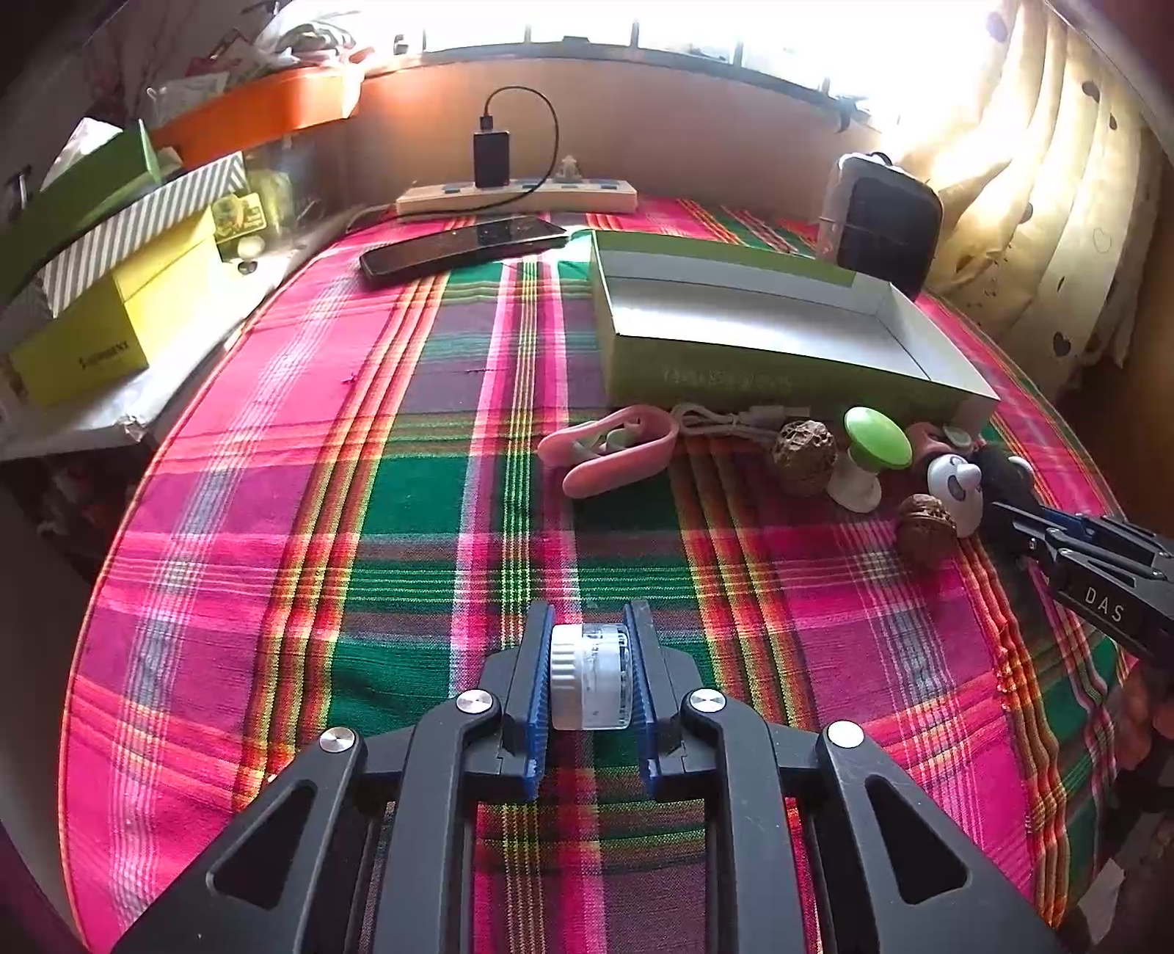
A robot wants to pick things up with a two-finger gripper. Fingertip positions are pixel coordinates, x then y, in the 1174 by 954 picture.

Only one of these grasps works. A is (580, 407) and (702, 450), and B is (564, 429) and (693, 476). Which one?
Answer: B

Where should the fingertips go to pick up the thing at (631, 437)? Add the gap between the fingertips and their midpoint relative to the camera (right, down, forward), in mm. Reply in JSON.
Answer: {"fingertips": [[508, 426], [709, 508]], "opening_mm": 83, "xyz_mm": [6, -13, 165]}

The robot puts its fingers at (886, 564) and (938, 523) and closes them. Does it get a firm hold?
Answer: Yes

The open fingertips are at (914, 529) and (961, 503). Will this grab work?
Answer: No

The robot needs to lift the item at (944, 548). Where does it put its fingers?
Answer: [[864, 542], [961, 552]]

